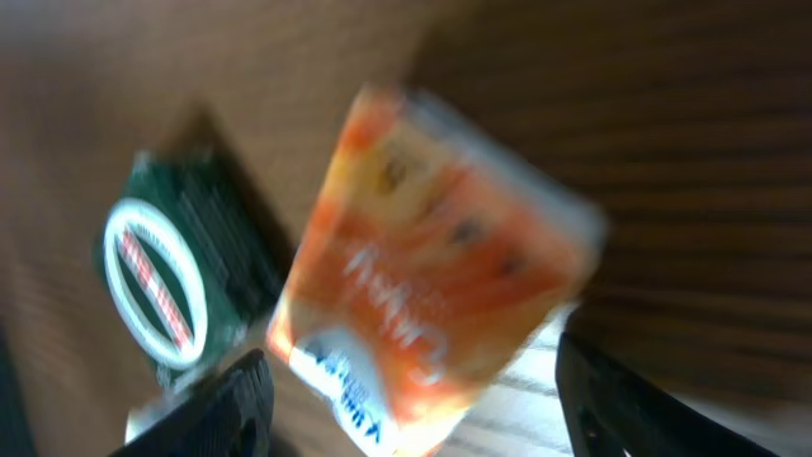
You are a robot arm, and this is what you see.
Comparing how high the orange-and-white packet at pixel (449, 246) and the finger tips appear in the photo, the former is higher.
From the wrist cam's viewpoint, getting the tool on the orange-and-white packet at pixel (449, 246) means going up.
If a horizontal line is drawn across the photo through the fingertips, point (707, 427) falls below it.
